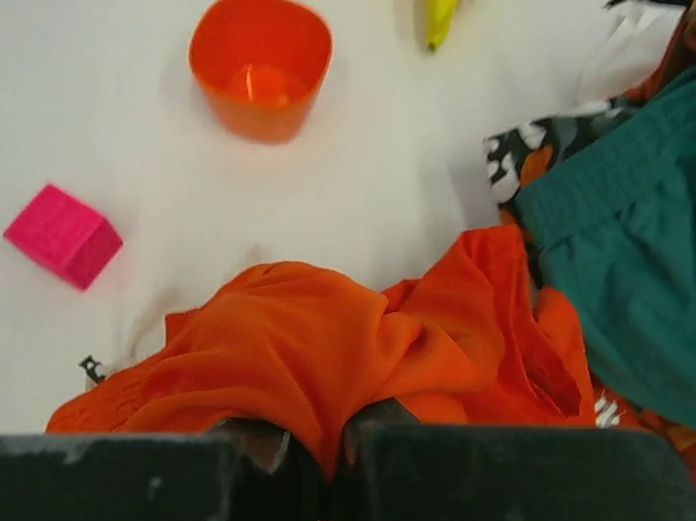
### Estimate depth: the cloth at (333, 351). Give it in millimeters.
111

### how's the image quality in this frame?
A bit soft and grainy, but evenly lit.

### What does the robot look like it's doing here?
It seems to be picking up or moving a piece of clothing.

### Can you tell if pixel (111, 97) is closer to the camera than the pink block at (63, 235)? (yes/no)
no

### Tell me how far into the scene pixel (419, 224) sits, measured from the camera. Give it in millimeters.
472

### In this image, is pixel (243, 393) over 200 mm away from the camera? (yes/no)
no

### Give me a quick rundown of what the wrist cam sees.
The dark gripper at the bottom is pinching an orange garment over a white surface. A pink block, an orange cup and the tip of something yellow-green are also on the surface. On the right there's a pile of clothing, including a teal piece with an elastic-looking waistband and some patterned fabric.

